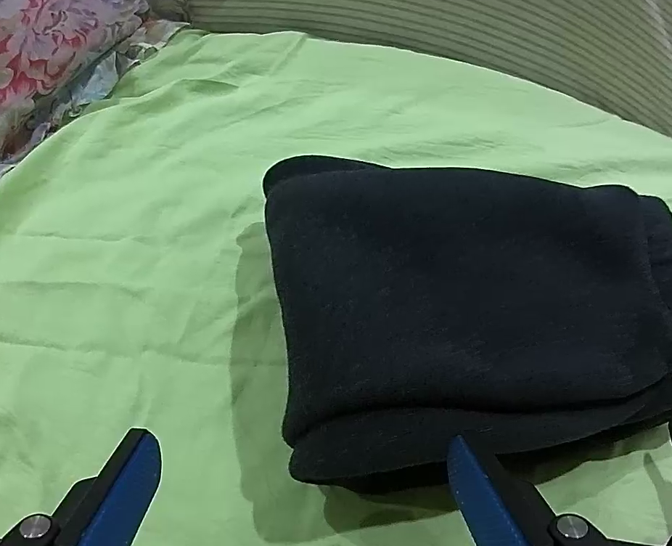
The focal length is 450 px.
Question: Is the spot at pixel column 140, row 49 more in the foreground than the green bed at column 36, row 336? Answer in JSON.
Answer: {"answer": false}

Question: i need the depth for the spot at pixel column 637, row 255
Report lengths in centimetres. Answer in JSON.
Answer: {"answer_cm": 20.6}

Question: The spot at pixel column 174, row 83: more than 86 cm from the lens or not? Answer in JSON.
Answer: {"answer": false}

